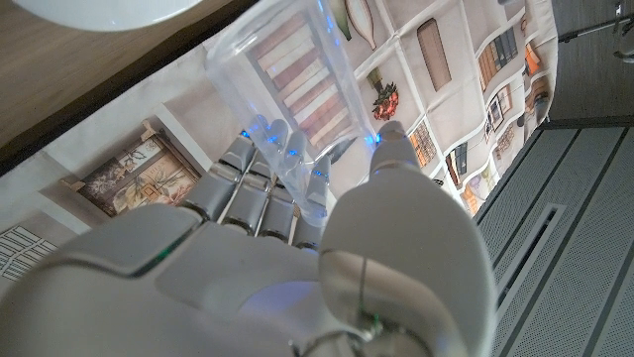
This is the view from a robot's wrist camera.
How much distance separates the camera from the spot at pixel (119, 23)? 0.122 metres
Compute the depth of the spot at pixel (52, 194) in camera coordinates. 0.304 metres
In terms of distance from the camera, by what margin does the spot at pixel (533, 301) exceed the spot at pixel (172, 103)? 0.742 metres
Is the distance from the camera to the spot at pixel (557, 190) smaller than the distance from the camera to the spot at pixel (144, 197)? No
